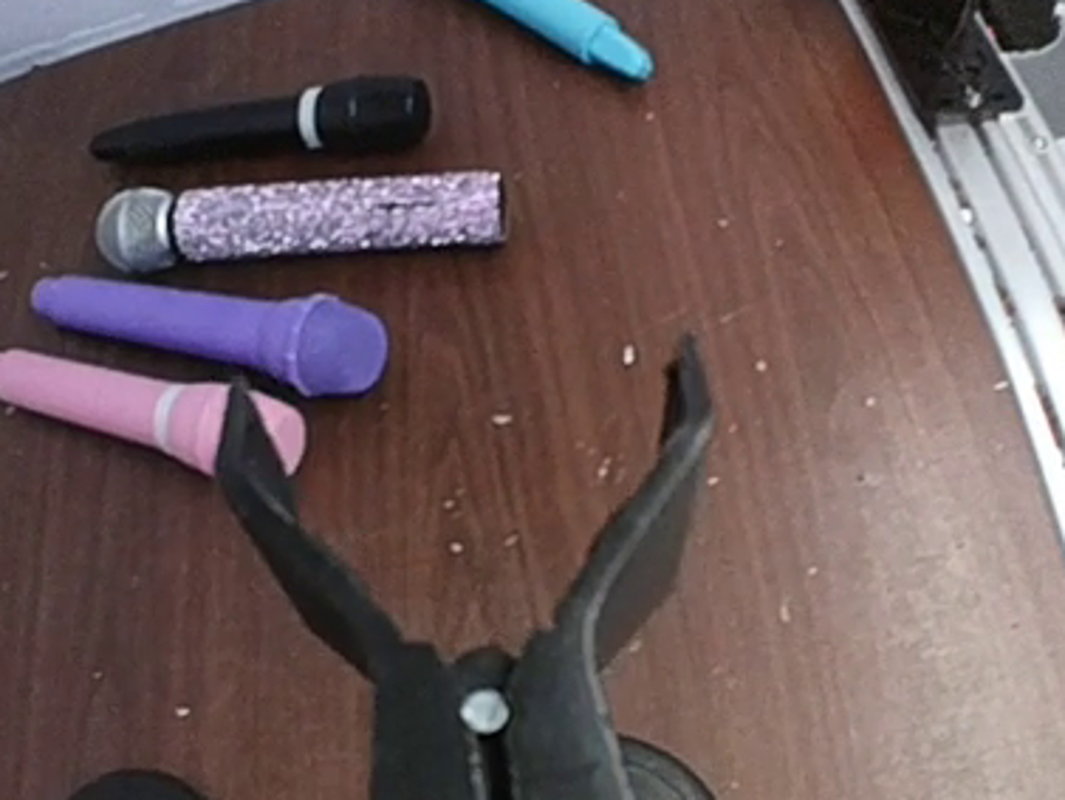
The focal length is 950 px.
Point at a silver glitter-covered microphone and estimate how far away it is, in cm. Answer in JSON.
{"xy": [151, 227], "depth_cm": 49.9}
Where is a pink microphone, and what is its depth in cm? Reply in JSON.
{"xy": [170, 416], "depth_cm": 44.6}
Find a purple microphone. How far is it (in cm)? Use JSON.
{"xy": [320, 340], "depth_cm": 44.6}
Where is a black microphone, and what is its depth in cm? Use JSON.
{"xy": [357, 114], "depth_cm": 51.8}
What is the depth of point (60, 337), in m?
0.532
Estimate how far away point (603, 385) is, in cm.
45.4
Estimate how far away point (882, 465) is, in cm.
41.1
